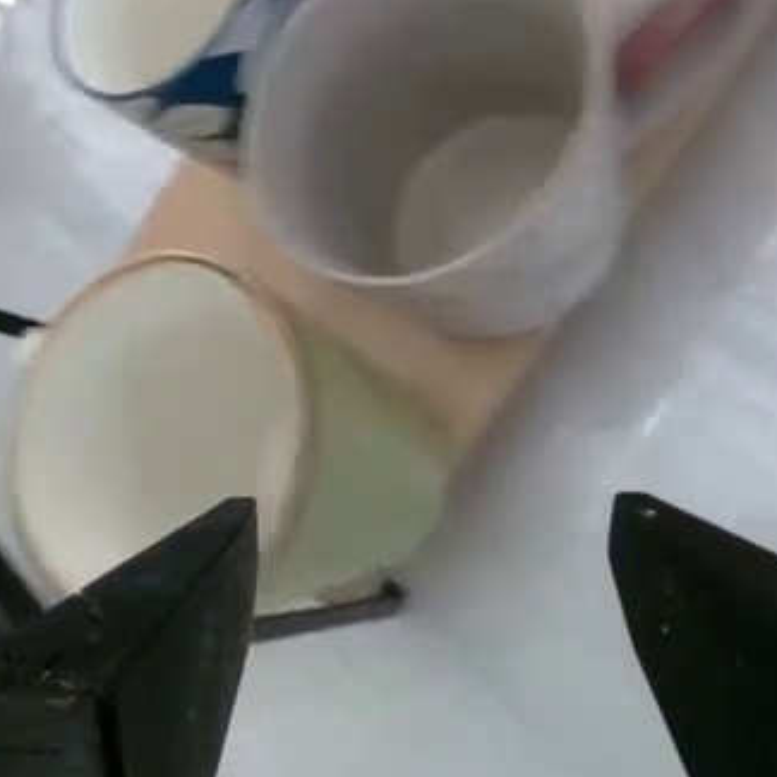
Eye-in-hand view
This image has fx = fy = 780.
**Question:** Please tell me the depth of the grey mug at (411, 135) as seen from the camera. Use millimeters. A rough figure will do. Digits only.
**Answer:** 278

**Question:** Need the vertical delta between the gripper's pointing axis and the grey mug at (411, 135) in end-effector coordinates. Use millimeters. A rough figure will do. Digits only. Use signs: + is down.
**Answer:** -45

